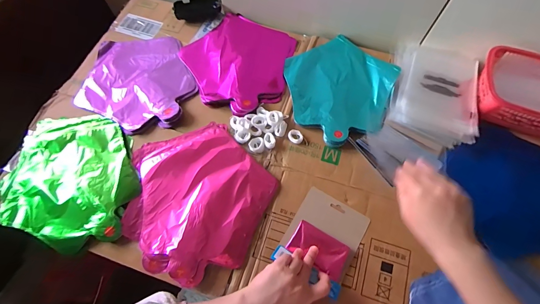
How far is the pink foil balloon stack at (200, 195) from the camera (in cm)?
47.9
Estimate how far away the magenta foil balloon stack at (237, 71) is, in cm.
58.9
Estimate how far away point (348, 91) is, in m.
0.55
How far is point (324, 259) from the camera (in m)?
0.44
